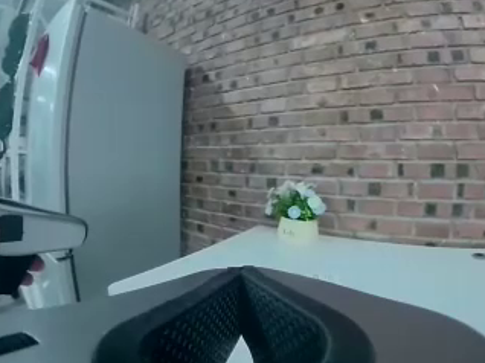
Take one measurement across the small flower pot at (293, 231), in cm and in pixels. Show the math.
Physical size: about 11.7 cm
Edges: (277, 229), (317, 232)
Size in pixels = sqrt((317 - 277)^2 + (232 - 229)^2) = 40 px
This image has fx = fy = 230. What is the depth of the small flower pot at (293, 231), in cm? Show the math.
Distance from the camera = focal length * physical size / size in pixels = 230 * 11.7 / 40 = 67.3 cm
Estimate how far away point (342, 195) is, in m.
0.712
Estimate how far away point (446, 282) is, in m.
0.360
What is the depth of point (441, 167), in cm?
56.6
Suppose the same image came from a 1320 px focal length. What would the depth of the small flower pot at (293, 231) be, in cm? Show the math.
Distance from the camera = focal length * physical size / size in pixels = 1320 * 11.7 / 40 = 386.1 cm
